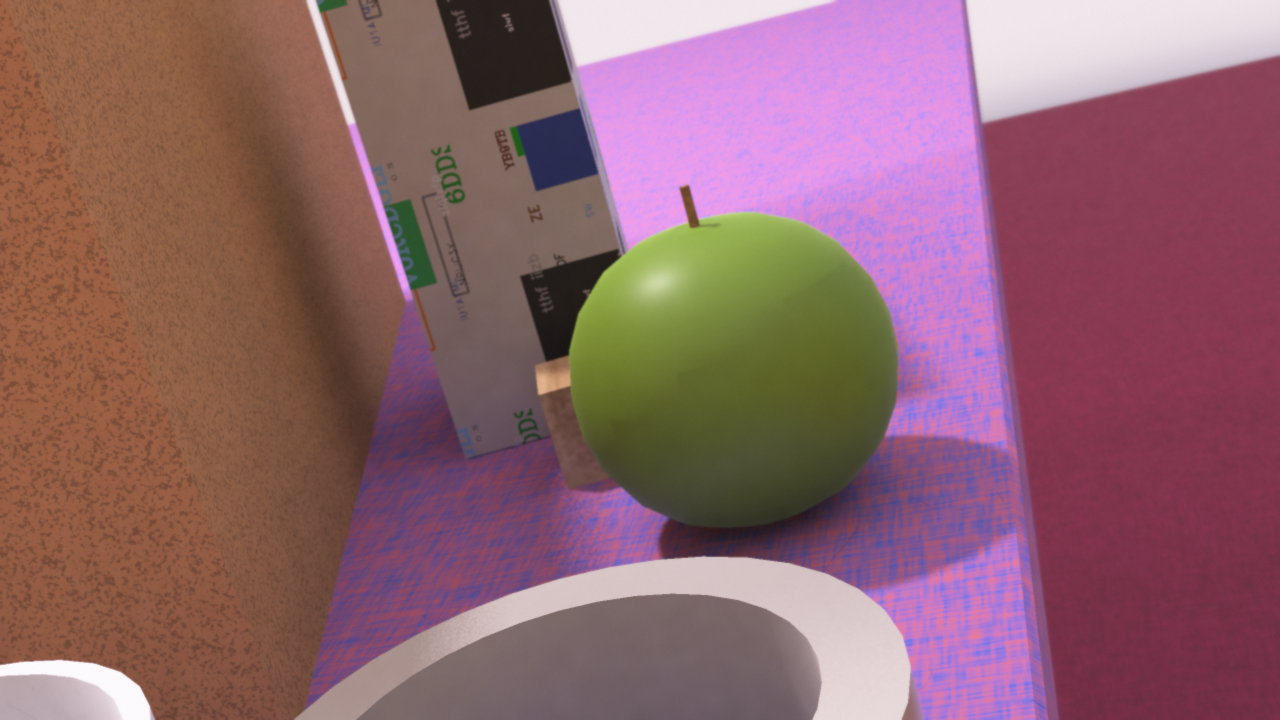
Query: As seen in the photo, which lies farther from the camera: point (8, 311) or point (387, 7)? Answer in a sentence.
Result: Comparing how far point (8, 311) and point (387, 7) are from the camera, the farther is point (387, 7).
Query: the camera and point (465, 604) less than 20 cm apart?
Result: Nope.
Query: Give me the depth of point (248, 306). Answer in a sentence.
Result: Point (248, 306) sits 41.6 cm from the camera.
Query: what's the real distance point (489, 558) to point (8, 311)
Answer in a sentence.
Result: The direct distance between point (489, 558) and point (8, 311) works out to 14.7 cm.
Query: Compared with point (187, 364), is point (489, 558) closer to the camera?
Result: Nope.
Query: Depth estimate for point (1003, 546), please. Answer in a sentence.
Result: The camera sees point (1003, 546) at a depth of 34.2 cm.
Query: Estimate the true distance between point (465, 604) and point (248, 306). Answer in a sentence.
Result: A straight line from point (465, 604) to point (248, 306) would be 10.0 cm long.
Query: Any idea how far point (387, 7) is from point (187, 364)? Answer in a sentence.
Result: The distance of point (387, 7) from point (187, 364) is about 14.9 cm.
